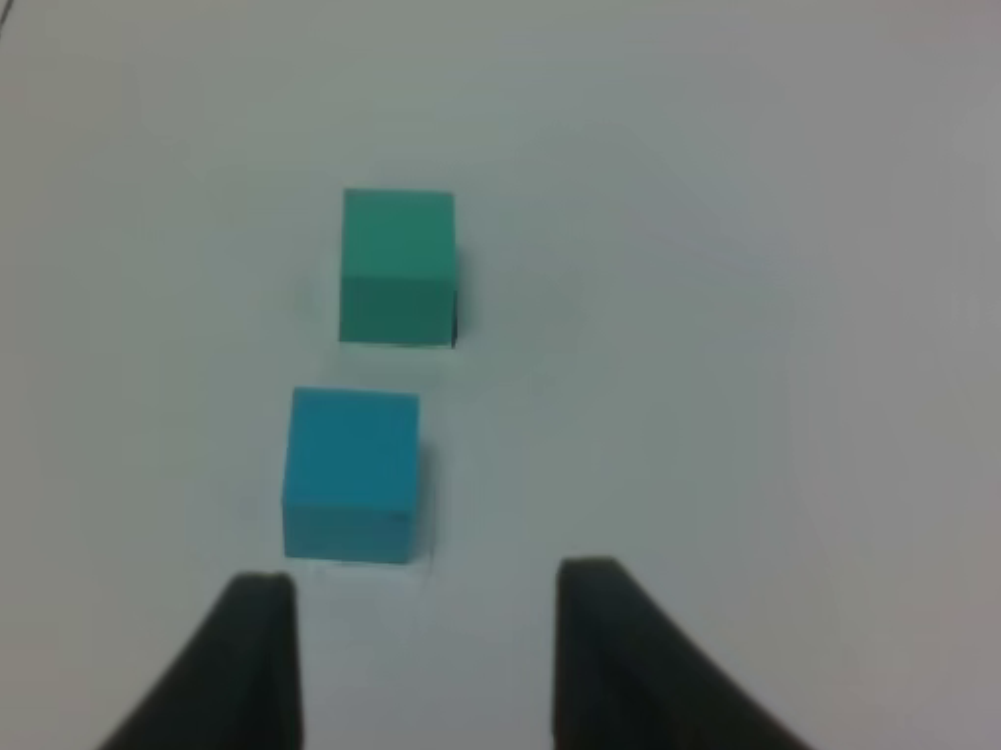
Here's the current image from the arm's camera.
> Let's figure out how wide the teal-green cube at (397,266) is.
1.6 inches
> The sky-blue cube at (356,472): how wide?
1.6 inches
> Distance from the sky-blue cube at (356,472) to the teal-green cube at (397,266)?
3.3 inches
